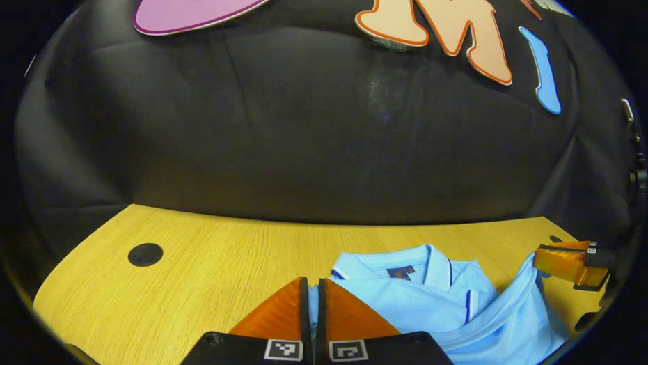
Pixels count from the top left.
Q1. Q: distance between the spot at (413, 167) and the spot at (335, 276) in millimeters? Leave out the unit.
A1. 210

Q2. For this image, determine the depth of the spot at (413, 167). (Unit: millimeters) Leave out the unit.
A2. 319

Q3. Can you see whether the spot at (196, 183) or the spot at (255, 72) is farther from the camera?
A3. spot at (196, 183)

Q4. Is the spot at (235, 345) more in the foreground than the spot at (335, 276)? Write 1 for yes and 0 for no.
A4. 1

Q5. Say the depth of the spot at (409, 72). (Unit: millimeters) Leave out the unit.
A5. 266

